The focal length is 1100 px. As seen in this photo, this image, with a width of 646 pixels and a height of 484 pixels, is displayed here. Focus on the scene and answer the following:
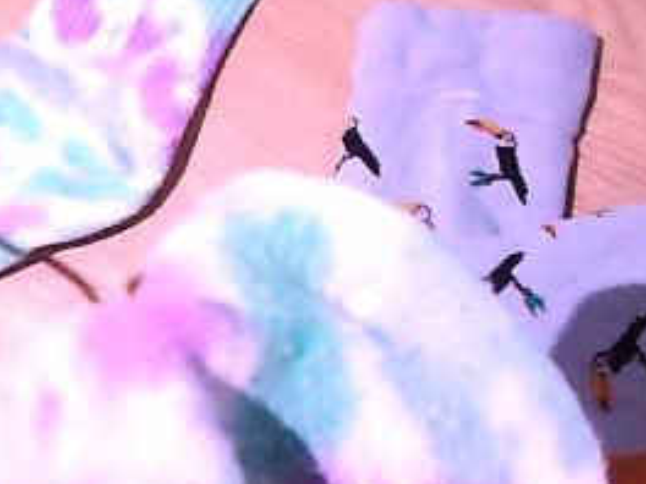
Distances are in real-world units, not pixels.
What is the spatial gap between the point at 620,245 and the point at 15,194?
20.8 cm

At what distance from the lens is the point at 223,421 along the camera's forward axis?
0.115 metres

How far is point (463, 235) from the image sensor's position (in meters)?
0.371

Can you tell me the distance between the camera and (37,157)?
400 mm

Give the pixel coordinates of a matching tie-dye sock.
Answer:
(67, 130)

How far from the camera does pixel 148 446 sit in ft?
0.358

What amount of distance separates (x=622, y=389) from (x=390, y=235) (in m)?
0.216

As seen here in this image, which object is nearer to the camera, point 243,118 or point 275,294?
point 275,294

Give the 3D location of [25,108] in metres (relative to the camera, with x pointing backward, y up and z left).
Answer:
(-0.405, 0.050, 0.110)

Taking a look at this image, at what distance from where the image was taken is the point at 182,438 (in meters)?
0.110

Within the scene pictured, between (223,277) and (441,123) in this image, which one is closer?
(223,277)

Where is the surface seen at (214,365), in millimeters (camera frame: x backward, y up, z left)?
(-122, -14, 12)

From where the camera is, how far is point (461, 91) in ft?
1.259

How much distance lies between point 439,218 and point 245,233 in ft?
0.770

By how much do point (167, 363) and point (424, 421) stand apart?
32 mm

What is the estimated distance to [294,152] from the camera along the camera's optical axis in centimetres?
39.9

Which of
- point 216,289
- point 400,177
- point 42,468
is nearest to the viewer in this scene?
point 42,468

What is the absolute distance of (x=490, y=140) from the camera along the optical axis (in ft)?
1.248
